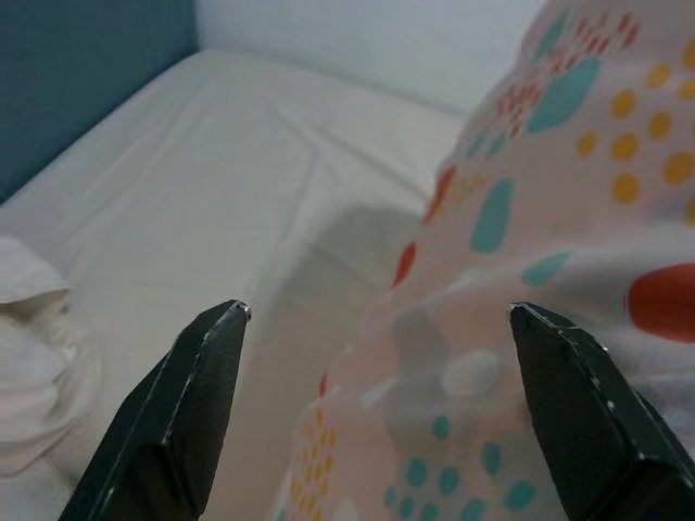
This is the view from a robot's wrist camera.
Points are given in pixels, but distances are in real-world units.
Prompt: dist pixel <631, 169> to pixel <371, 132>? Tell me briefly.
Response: About 732 mm, straight-line.

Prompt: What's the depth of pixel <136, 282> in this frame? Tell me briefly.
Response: About 524 mm from the camera.

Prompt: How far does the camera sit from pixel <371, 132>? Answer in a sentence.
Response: Pixel <371, 132> sits about 818 mm away.

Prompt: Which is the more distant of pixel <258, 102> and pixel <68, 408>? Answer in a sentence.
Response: Pixel <258, 102> is deeper.

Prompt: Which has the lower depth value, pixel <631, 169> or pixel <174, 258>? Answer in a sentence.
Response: Pixel <631, 169> sits closer.

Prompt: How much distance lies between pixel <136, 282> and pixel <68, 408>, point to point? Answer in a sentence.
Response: The distance is about 162 mm.

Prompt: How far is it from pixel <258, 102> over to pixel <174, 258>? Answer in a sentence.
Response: I get 394 mm.

